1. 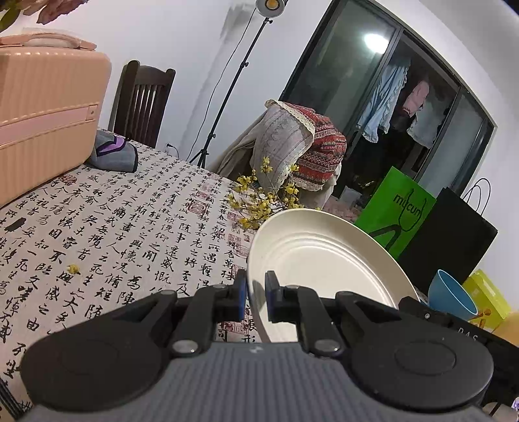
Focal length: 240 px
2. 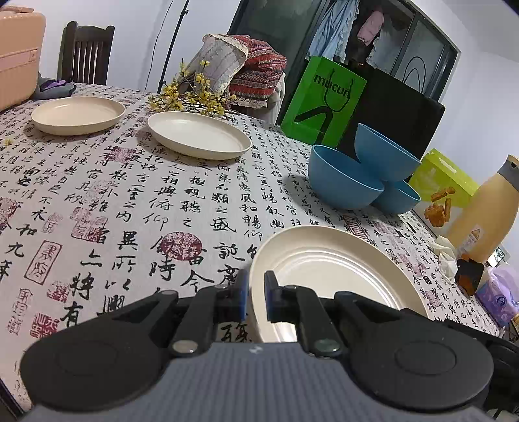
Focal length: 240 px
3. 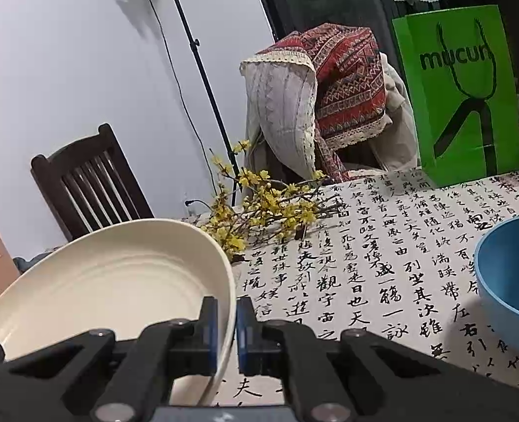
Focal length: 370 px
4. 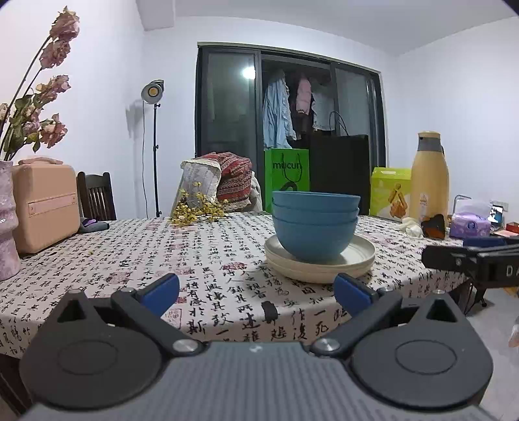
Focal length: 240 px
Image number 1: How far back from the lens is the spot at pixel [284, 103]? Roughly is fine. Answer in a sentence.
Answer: The camera is 1186 millimeters from the spot at pixel [284, 103].
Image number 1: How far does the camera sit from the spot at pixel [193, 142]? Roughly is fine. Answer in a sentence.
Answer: It's 1765 millimeters away.
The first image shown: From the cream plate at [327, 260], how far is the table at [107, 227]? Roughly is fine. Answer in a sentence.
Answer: The distance is about 322 millimeters.
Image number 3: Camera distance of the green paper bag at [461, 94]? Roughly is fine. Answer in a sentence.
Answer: The green paper bag at [461, 94] sits about 486 millimeters away.
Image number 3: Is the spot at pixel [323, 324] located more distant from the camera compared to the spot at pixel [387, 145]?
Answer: nope
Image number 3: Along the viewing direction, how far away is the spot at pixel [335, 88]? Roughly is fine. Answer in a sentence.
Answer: It's 1057 millimeters away.
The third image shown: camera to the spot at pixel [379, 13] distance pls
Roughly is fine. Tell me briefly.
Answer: 1755 millimeters, roughly.
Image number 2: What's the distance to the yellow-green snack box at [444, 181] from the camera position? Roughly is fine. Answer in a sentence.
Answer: I'd say 538 millimeters.
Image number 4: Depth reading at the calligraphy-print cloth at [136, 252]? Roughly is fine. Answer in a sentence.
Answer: It's about 519 millimeters away.
